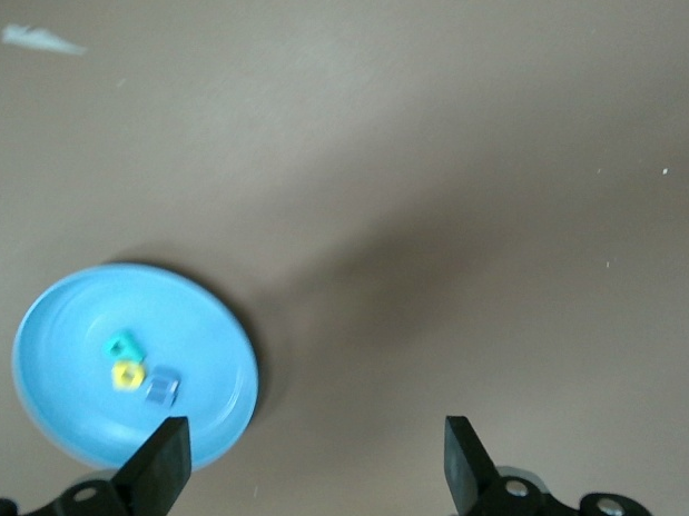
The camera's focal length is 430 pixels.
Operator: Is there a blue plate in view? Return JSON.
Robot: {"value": true}
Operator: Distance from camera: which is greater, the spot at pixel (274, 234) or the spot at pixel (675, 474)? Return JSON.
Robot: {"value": "spot at pixel (675, 474)"}
